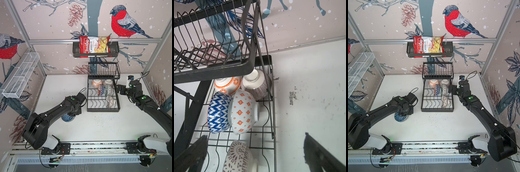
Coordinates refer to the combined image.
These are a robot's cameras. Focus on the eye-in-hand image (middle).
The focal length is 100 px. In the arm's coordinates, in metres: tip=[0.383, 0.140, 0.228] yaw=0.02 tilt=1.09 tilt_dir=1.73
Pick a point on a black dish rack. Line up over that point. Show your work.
Black dish rack: pixel (186, 77)
Going straight down, the gripper lands at: (274, 149)
Error right in the picture ≈ -0.090 m
Error up in the picture ≈ 0.070 m
Picture right, in the arm's axes = (cos(yaw), sin(yaw)) = (cos(0.02), sin(0.02)) = (1.000, 0.020)
Picture up, in the arm's axes = (-sin(yaw), cos(yaw)) = (-0.020, 1.000)
Move = error right · picture right + error up · picture up = -0.090 · (1.000, 0.020) + 0.070 · (-0.020, 1.000) = (-0.091, 0.068) m
Goal = tip + move = (0.383, 0.140) + (-0.091, 0.068) = (0.292, 0.208) m
Distance to move = √((-0.091)² + 0.068²) = 0.114 m
Already lined up (within 0.02 m)? 0.114 ≥ 0.02, so no
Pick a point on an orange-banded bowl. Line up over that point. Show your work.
Orange-banded bowl: pixel (227, 85)
Going straight down, the gripper lands at: (274, 149)
Error right in the picture ≈ -0.137 m
Error up in the picture ≈ 0.181 m
Picture right, in the arm's axes = (cos(yaw), sin(yaw)) = (cos(0.02), sin(0.02)) = (1.000, 0.020)
Picture up, in the arm's axes = (-sin(yaw), cos(yaw)) = (-0.020, 1.000)
Move = error right · picture right + error up · picture up = -0.137 · (1.000, 0.020) + 0.181 · (-0.020, 1.000) = (-0.141, 0.178) m
Goal = tip + move = (0.383, 0.140) + (-0.141, 0.178) = (0.242, 0.318) m
Distance to move = √((-0.141)² + 0.178²) = 0.227 m
Already lined up (within 0.02 m)? 0.227 ≥ 0.02, so no
